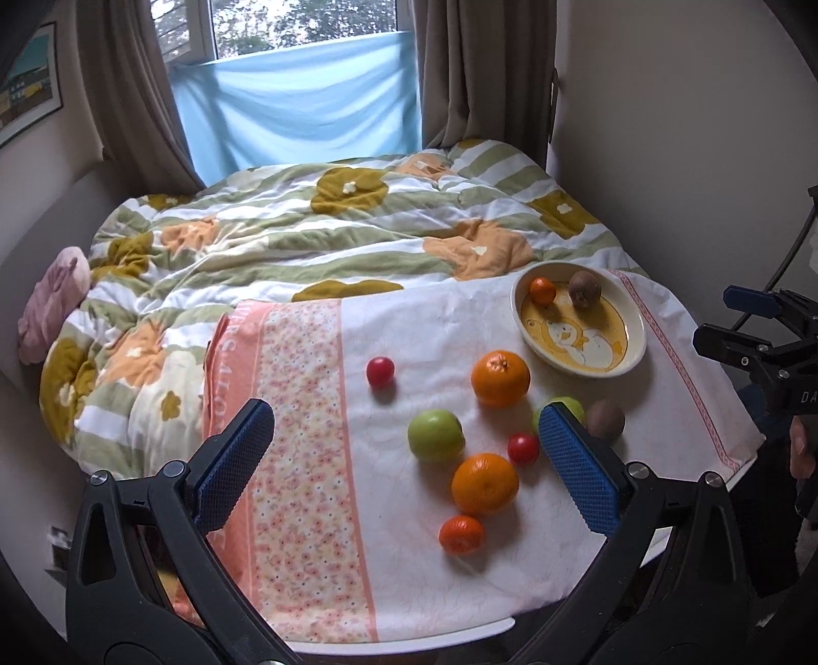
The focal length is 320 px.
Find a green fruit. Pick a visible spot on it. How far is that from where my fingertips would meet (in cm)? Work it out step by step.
Where the fingertips would meet: pixel (406, 394), depth: about 13.1 cm
Green fruit: pixel (435, 433), depth: about 25.5 cm
Ahead = object depth - fingertip depth = 25.5 - 13.1 = 12.4 cm
Right of the fingertips: about 2.4 cm
Down from the fingertips: about 6.8 cm
Straight-line distance = sqrt(ahead^2 + right^2 + down^2) = sqrt(12.4^2 + 2.4^2 + 6.8^2) = 14.3 cm
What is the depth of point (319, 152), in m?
1.329
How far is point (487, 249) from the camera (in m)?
0.767
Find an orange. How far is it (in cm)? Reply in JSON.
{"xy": [486, 481], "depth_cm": 22.3}
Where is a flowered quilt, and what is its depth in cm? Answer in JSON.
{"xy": [470, 211], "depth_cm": 86.7}
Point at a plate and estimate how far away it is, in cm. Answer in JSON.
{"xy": [600, 342], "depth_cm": 35.5}
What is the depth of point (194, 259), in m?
0.796
